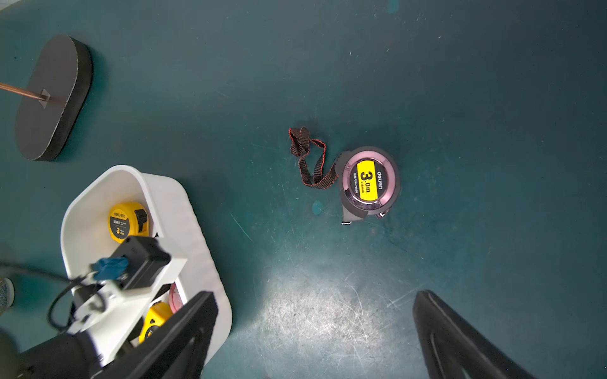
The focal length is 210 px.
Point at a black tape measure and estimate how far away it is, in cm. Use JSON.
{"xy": [365, 169], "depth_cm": 19.8}
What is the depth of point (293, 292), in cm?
25.0
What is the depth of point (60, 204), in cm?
39.1
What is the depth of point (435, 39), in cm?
21.9
